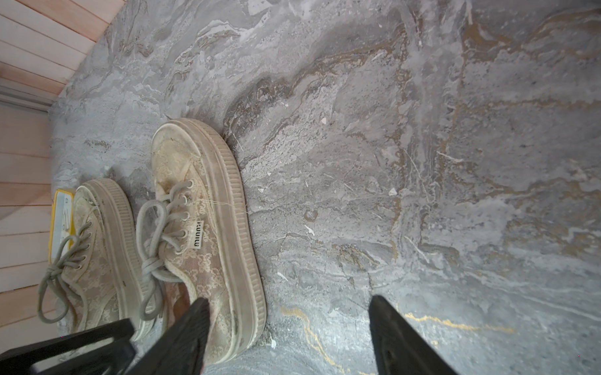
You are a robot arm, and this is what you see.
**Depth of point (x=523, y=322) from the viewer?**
The camera is 15.0 cm from point (x=523, y=322).

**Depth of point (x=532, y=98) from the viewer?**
The camera is 15.1 cm from point (x=532, y=98).

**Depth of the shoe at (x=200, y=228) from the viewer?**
The camera is 20.7 cm from the shoe at (x=200, y=228).

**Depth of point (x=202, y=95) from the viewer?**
The camera is 29.2 cm from point (x=202, y=95).

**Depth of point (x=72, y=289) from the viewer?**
The camera is 27.3 cm from point (x=72, y=289).

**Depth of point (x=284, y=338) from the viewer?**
The camera is 22.5 cm from point (x=284, y=338).

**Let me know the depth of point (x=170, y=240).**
The camera is 19.7 cm from point (x=170, y=240).

